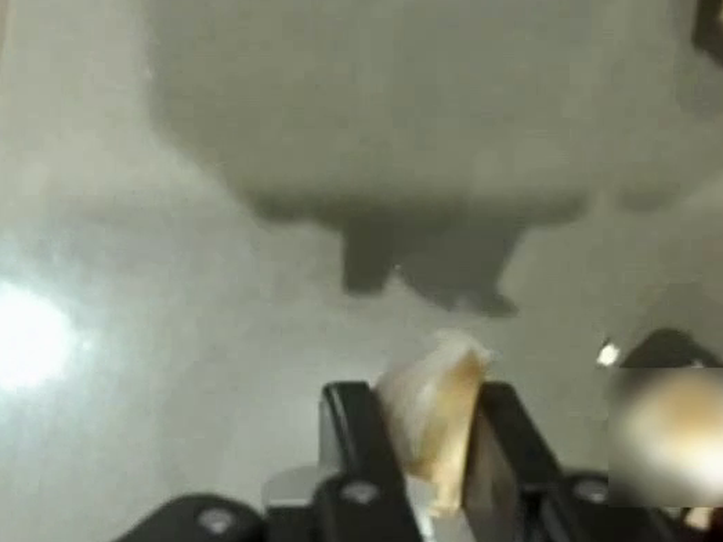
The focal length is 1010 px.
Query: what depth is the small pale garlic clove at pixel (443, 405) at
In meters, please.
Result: 0.165 meters.
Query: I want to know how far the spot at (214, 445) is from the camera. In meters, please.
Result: 0.221 meters.
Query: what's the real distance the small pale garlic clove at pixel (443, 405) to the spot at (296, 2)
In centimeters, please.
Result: 8.2 centimeters.
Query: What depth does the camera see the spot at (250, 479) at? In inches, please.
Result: 8.9 inches.
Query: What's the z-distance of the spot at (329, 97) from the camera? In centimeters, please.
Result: 20.2 centimeters.
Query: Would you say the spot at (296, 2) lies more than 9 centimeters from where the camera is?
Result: Yes.
